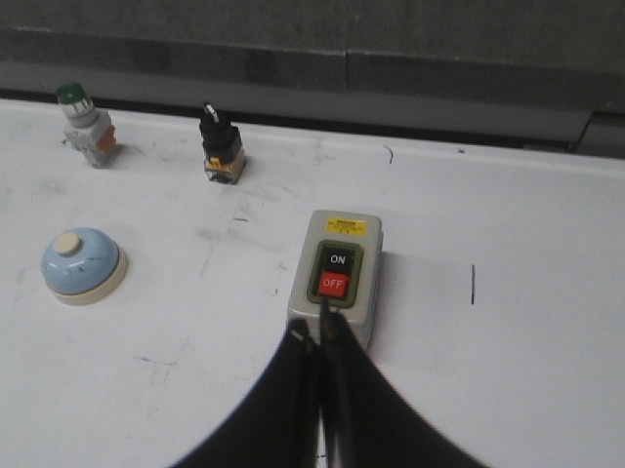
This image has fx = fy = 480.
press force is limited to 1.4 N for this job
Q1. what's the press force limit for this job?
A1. 1.4 N

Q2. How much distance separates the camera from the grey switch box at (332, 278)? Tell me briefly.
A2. It's 33 cm away.

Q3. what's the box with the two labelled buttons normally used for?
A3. switching equipment on and off

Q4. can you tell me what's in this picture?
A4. a grey on/off switch box, a round blue object with a cream knob and two small switch-like parts sit on a scuffed white surface, with a dark blurry gripper at the bottom.

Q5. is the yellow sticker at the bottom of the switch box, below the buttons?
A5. no, the yellow sticker is at the top of the box, above the buttons.

